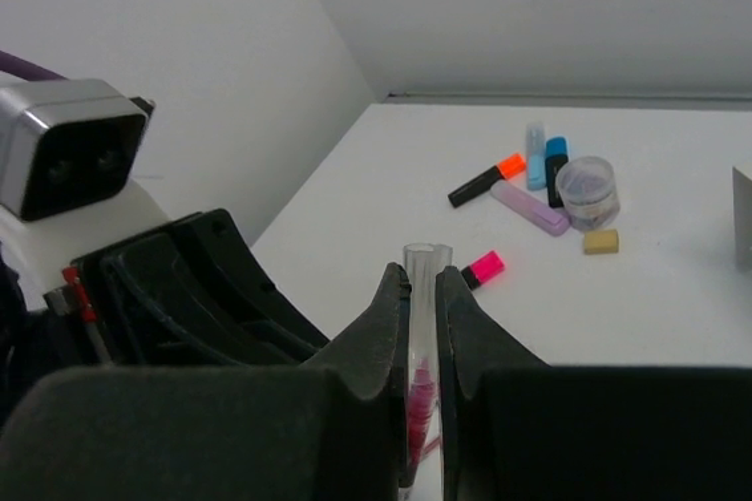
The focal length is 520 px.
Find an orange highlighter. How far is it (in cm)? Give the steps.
Position in the image: (512, 166)
Edges: (451, 201), (523, 159)
Apparent size = sqrt((523 - 451)^2 + (201 - 159)^2) = 83 px
Physical size: about 10.5 cm
Depth = focal length * physical size / apparent size = 520 * 10.5 / 83 = 65.8 cm
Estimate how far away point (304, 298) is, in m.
0.662
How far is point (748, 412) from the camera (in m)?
0.032
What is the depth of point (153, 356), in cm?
17.9
